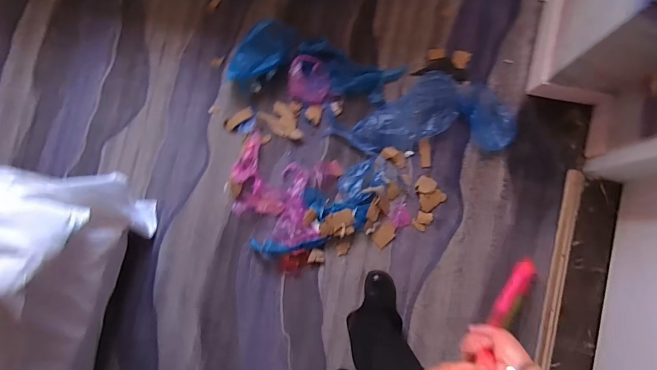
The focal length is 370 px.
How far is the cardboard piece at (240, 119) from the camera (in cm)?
131.1
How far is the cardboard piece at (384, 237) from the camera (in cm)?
123.8
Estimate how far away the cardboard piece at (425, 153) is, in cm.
123.8
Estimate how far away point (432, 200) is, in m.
1.212
